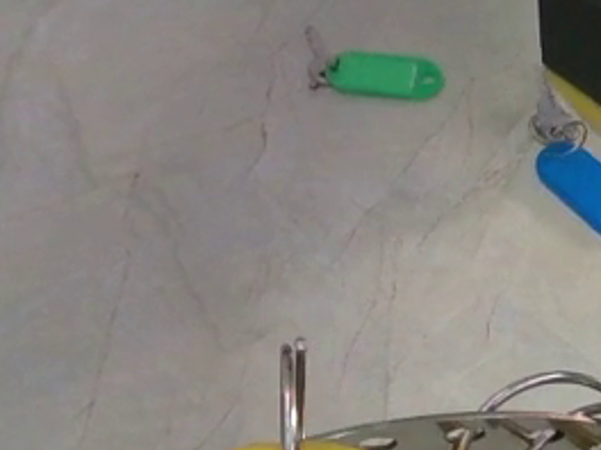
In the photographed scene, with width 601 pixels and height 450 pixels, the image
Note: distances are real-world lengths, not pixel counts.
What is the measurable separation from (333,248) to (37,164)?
0.430 ft

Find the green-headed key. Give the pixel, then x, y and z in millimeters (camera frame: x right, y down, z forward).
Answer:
(383, 78), at (34, -61, 367)

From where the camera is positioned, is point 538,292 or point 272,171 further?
point 272,171

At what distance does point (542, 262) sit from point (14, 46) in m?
0.255

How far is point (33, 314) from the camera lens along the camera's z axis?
12.96 inches

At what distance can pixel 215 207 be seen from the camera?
347 mm

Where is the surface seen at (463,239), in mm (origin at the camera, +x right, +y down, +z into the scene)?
(59, 5, 328)

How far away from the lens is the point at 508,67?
37.0 cm

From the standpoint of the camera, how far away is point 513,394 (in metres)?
0.282

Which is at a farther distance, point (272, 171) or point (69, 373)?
point (272, 171)

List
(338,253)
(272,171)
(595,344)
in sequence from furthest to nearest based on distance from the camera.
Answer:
(272,171)
(338,253)
(595,344)

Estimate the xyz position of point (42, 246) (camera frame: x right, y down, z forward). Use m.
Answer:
(-0.100, 0.008, 0.346)

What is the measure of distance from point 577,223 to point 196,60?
6.92 inches

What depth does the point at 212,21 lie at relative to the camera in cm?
40.3

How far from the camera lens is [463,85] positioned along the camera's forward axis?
1.203 feet

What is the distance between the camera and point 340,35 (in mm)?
390

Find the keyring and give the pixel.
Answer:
[292, 396]

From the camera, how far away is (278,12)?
1.321 feet

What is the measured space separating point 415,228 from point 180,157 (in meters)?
0.100
